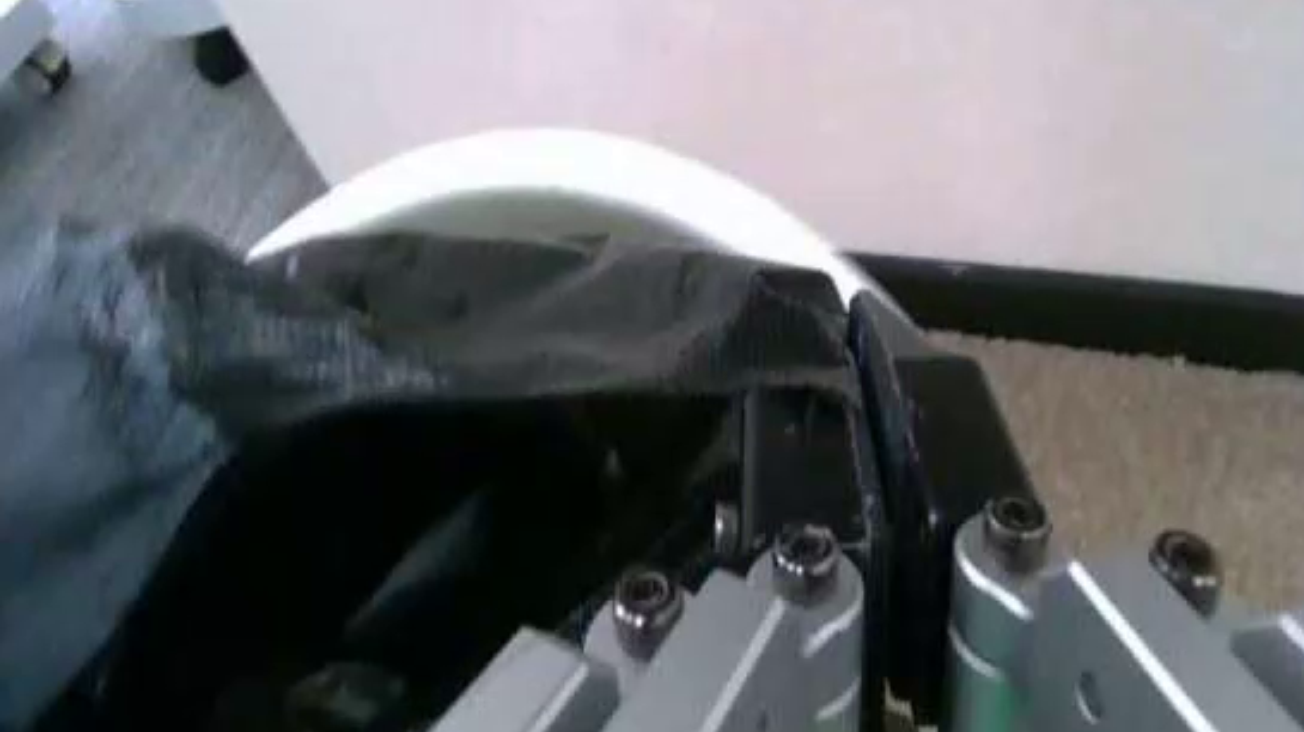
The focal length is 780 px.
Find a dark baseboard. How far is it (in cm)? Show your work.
Pixel: (1252, 331)
Edge pixels: (1190, 361), (1197, 284)
Span in pixels = sqrt((1197 - 1190)**2 + (361 - 284)**2) = 77 px
Real span ~ 4.7 cm
Depth = focal length * real span / span in pixels = 780 * 4.7 / 77 = 47.6 cm
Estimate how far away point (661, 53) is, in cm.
50.0
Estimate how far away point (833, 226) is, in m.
0.553
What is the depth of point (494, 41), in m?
0.532
